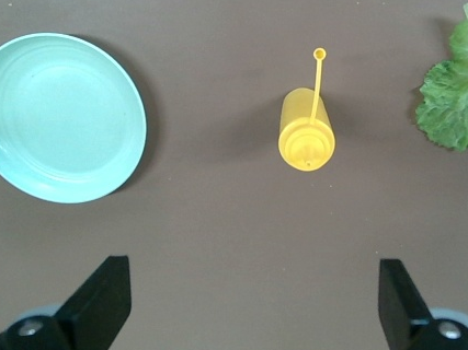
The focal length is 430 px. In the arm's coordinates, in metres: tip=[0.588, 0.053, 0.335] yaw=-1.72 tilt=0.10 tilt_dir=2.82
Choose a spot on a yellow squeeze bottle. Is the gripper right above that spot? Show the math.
Yellow squeeze bottle: pixel (307, 137)
Going straight down, the gripper lands at: (277, 114)
Gap right in the image ≈ 0.026 m
Gap up in the image ≈ 0.002 m
Image right, in the arm's axes = (cos(yaw), sin(yaw)) = (cos(-1.72), sin(-1.72)) = (-0.149, -0.989)
Image up, in the arm's axes = (-sin(yaw), cos(yaw)) = (0.989, -0.149)
Move = gap right × image right + gap up × image up = 0.026 × (-0.149, -0.989) + 0.002 × (0.989, -0.149) = (-0.002, -0.026) m
New position = tip + move = (0.588, 0.053) + (-0.002, -0.026) = (0.586, 0.027) m
Length of the move = √((-0.002)² + (-0.026)²) = 0.026 m
Lined up (within 0.02 m)? 0.026 ≥ 0.02, so no
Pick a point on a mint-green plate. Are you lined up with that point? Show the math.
Mint-green plate: pixel (58, 112)
Going straight down, the gripper lands at: (277, 114)
Gap right in the image ≈ -0.257 m
Gap up in the image ≈ -0.006 m
Image right, in the arm's axes = (cos(yaw), sin(yaw)) = (cos(-1.72), sin(-1.72)) = (-0.149, -0.989)
Image up, in the arm's axes = (-sin(yaw), cos(yaw)) = (0.989, -0.149)
Move = gap right × image right + gap up × image up = -0.257 × (-0.149, -0.989) + (-0.006) × (0.989, -0.149) = (0.032, 0.255) m
New position = tip + move = (0.588, 0.053) + (0.032, 0.255) = (0.620, 0.308) m
Length of the move = √(0.032² + 0.255²) = 0.257 m
Lined up (within 0.02 m)? 0.257 ≥ 0.02, so no
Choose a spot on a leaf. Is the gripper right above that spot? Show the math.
Leaf: pixel (467, 90)
Going straight down, the gripper lands at: (277, 114)
Gap right in the image ≈ 0.208 m
Gap up in the image ≈ 0.019 m
Image right, in the arm's axes = (cos(yaw), sin(yaw)) = (cos(-1.72), sin(-1.72)) = (-0.149, -0.989)
Image up, in the arm's axes = (-sin(yaw), cos(yaw)) = (0.989, -0.149)
Move = gap right × image right + gap up × image up = 0.208 × (-0.149, -0.989) + 0.019 × (0.989, -0.149) = (-0.012, -0.209) m
New position = tip + move = (0.588, 0.053) + (-0.012, -0.209) = (0.576, -0.156) m
Length of the move = √((-0.012)² + (-0.209)²) = 0.209 m
Lined up (within 0.02 m)? 0.209 ≥ 0.02, so no
